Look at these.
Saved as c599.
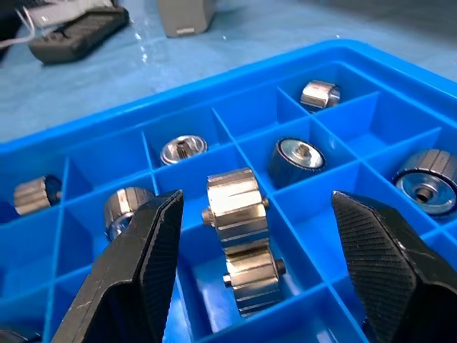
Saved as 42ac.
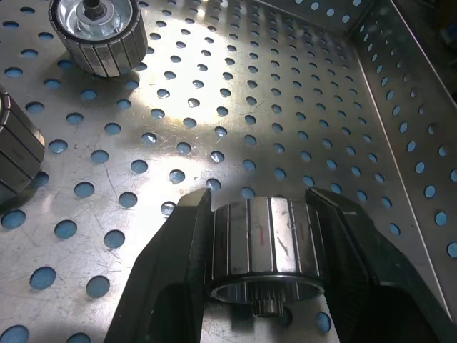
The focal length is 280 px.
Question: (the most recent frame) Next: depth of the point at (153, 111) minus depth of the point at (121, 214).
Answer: 0.033 m farther.

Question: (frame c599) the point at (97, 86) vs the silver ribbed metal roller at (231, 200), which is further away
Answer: I'd go with the point at (97, 86).

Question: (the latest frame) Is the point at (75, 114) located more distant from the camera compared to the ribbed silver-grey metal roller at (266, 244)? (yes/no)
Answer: Yes

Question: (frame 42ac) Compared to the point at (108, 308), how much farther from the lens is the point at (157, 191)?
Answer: Something like 0.029 m.

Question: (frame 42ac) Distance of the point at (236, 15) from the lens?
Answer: Around 0.219 m.

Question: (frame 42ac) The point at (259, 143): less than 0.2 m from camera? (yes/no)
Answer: Yes

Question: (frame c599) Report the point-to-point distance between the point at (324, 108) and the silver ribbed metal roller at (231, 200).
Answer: My estimate is 0.137 m.

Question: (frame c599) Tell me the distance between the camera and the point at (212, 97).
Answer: 0.210 m.

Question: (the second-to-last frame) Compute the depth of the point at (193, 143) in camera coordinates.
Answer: The point at (193, 143) sits about 0.199 m away.

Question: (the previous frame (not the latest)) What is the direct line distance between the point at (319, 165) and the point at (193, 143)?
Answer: 0.087 m or so.

